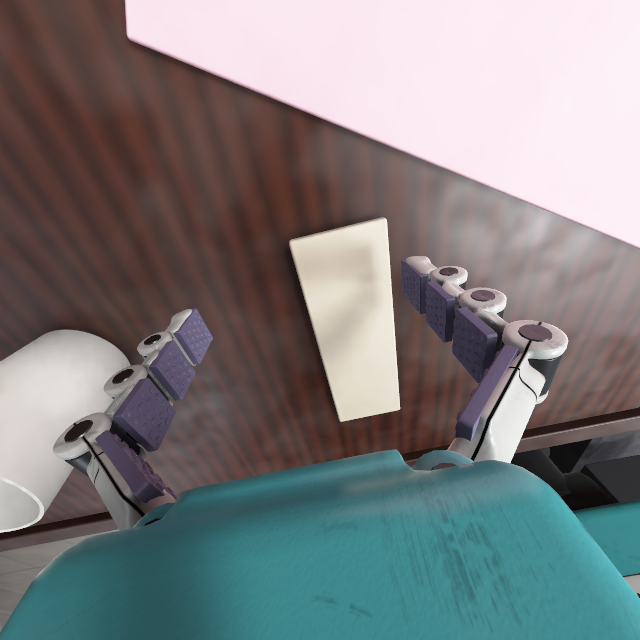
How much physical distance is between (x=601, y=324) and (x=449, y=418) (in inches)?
6.07

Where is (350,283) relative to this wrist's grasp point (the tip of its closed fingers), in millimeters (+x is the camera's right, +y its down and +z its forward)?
(31, -13, 22)

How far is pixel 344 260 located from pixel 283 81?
90mm

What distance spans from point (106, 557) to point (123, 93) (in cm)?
17.3

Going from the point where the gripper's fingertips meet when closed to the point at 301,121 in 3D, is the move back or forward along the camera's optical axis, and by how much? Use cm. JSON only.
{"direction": "back", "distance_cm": 1.9}

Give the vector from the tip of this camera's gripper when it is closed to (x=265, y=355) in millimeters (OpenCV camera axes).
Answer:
(-34, 40, 61)

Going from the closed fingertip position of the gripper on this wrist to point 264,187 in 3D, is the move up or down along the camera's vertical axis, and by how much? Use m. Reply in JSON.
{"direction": "up", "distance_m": 0.063}

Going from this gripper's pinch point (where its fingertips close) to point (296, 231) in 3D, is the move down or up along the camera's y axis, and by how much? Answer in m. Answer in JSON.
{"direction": "up", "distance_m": 0.043}

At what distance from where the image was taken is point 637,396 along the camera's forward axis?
0.280 m

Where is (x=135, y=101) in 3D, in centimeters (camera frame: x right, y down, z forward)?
(-8.7, -10.3, 12.1)

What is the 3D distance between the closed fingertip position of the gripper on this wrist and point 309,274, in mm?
24

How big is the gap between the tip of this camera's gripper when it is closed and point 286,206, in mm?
56

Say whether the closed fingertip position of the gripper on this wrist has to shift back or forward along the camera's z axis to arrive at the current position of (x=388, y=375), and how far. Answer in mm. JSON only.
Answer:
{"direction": "forward", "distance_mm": 71}

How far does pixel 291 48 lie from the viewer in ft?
0.372

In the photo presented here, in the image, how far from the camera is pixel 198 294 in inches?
6.94

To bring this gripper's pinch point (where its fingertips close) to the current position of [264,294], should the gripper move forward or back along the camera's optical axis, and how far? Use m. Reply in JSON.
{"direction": "forward", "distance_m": 0.031}

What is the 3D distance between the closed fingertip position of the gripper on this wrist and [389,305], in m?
0.068

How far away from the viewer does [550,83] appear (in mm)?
127

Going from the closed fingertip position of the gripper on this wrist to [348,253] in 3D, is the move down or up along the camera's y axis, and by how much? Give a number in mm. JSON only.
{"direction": "up", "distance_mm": 30}

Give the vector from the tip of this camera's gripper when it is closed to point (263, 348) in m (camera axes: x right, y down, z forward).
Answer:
(-0.035, 0.034, 0.057)
